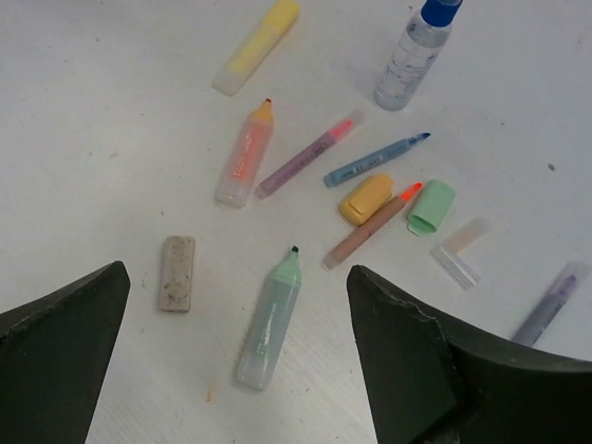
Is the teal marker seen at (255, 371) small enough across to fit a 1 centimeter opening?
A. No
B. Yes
A. No

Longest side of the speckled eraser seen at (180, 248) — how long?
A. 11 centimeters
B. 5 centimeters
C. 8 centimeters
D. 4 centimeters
B. 5 centimeters

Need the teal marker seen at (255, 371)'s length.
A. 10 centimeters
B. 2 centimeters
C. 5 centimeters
A. 10 centimeters

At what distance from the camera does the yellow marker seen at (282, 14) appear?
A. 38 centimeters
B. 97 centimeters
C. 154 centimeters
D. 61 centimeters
A. 38 centimeters

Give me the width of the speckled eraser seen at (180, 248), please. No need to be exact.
2 centimeters

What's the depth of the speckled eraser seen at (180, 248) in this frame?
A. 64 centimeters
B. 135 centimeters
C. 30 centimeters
C. 30 centimeters

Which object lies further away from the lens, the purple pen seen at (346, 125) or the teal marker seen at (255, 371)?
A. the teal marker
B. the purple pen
B. the purple pen

